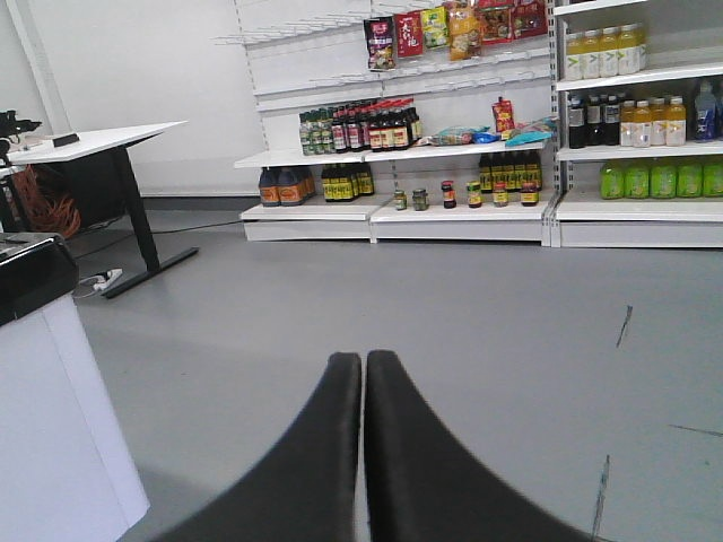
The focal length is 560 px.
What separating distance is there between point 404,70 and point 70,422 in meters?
2.37

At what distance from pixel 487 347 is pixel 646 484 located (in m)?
0.68

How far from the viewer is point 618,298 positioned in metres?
2.02

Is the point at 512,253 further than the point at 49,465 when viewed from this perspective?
Yes

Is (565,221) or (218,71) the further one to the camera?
(218,71)

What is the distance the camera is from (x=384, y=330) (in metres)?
2.08

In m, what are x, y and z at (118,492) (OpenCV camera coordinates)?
(-0.524, 0.514, 1.214)

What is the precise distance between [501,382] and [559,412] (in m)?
0.21

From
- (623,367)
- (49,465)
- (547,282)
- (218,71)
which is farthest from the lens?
(218,71)

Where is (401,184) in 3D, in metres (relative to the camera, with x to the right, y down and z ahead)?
(0.230, -0.402, 3.193)

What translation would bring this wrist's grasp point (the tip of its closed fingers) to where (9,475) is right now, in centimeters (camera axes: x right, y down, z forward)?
(-58.9, 34.1, 81.9)

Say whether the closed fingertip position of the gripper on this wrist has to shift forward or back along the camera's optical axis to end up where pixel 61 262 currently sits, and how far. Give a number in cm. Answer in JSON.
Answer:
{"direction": "forward", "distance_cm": 83.5}

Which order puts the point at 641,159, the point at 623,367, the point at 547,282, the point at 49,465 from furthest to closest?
the point at 641,159 > the point at 547,282 > the point at 623,367 > the point at 49,465

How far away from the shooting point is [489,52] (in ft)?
8.90

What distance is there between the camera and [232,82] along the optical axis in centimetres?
360.9

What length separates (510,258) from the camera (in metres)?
2.50

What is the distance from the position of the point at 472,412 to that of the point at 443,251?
48.33 inches

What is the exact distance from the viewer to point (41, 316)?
3.156 feet

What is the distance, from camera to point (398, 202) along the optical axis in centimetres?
300.2

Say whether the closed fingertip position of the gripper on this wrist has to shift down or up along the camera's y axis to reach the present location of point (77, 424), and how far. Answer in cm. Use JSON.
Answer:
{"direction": "down", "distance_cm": 29.3}

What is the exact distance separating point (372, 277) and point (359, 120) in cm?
83.7

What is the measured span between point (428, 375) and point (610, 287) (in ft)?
2.79

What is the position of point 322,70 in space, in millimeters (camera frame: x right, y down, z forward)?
(-220, -1046, 3169)

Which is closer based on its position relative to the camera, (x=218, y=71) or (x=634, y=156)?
(x=634, y=156)

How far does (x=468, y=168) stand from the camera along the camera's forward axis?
9.722 ft

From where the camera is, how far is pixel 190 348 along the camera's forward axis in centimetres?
222.2

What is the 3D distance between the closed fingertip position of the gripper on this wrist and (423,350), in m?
1.81
